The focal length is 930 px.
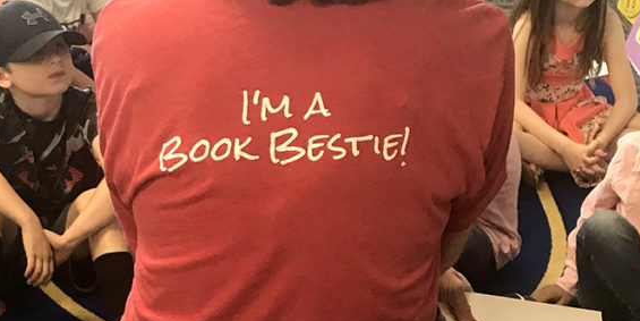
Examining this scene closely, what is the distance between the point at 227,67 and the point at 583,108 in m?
1.99

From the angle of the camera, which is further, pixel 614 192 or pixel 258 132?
pixel 614 192

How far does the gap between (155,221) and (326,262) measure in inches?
7.6

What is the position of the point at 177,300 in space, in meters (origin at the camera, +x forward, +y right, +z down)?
(1.02, -0.16, 0.15)

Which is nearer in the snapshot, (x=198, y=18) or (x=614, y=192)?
(x=198, y=18)

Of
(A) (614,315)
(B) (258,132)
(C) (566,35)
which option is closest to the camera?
(B) (258,132)

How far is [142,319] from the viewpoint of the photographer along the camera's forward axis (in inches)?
42.3

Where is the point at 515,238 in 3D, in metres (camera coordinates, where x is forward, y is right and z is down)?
(2.27, 0.46, 0.18)

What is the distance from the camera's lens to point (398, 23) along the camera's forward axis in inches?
38.6

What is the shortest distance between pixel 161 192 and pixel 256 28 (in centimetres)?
20

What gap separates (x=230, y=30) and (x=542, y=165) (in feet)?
6.18

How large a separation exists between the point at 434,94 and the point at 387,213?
0.43ft

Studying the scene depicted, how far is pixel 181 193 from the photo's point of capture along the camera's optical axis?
3.19 feet

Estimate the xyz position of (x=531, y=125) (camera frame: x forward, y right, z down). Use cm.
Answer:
(266, 59, -10)

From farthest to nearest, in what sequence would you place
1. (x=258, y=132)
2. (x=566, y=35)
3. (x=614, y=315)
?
(x=566, y=35)
(x=614, y=315)
(x=258, y=132)

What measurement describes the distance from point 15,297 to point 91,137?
0.41m

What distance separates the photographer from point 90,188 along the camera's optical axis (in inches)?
83.0

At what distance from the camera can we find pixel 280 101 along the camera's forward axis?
3.09 feet

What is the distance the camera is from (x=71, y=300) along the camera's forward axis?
2122mm

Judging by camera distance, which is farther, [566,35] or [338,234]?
[566,35]

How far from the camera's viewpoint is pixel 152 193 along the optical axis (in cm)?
100

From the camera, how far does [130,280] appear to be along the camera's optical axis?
6.38 ft

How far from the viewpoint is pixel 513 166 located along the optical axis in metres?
2.16
